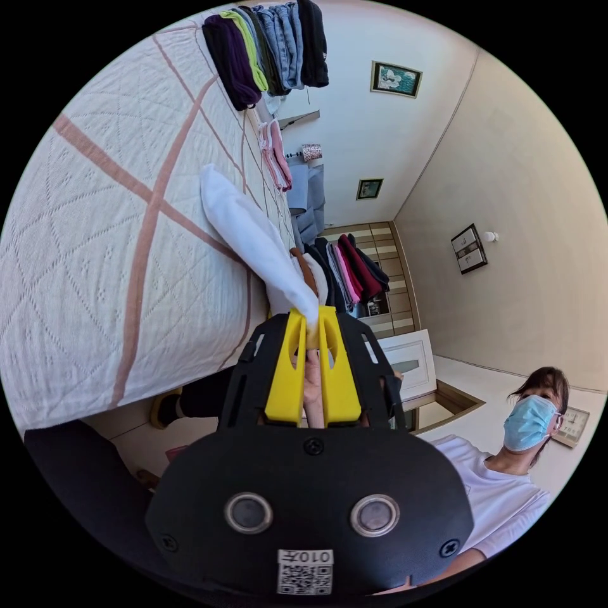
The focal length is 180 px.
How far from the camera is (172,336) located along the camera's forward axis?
0.379ft

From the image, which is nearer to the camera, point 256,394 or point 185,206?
point 256,394

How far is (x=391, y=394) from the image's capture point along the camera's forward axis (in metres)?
0.066

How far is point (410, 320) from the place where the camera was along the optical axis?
11.446 feet

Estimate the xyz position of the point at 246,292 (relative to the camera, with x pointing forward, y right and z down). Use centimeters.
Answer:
(24.4, -8.6, -2.5)

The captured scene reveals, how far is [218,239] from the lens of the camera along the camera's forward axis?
0.601 feet

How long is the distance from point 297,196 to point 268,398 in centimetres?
214.1

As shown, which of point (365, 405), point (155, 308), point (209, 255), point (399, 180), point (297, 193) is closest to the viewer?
point (365, 405)

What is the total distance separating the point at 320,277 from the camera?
758 mm

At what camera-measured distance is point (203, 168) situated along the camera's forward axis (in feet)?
0.478

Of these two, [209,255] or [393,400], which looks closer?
[393,400]

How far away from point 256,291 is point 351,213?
12.302ft

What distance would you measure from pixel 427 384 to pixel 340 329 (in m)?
2.559

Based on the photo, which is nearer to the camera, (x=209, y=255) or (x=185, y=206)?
(x=185, y=206)

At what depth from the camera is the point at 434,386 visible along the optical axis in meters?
1.867

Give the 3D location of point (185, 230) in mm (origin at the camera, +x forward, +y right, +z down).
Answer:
(127, -107, -70)

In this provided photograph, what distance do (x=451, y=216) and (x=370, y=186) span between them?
1.426 m

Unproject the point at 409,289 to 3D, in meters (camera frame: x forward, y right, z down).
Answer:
(3.503, 2.248, -0.452)

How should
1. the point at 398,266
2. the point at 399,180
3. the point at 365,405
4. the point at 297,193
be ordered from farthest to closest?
the point at 398,266 > the point at 399,180 > the point at 297,193 > the point at 365,405

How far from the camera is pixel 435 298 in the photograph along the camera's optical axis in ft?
8.930

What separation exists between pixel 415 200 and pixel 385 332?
106.44 inches

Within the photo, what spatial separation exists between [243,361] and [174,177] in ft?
0.544

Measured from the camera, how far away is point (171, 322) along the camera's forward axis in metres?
0.113
